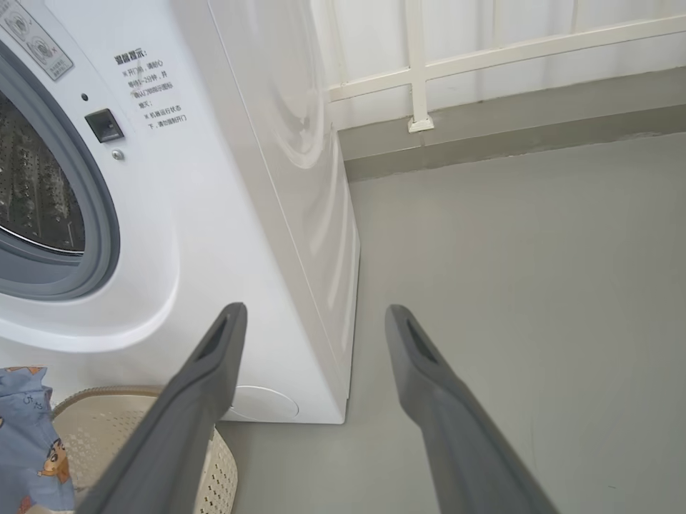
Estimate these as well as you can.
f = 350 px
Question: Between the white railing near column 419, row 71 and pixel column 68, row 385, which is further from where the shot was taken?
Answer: the white railing near column 419, row 71

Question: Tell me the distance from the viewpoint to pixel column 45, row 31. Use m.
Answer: 0.200 m

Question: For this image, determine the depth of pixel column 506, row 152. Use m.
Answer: 0.953 m

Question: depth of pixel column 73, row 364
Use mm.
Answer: 442 mm

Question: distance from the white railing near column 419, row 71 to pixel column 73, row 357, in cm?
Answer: 98.4 cm

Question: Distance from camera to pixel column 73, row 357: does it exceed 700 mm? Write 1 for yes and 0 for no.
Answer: 0

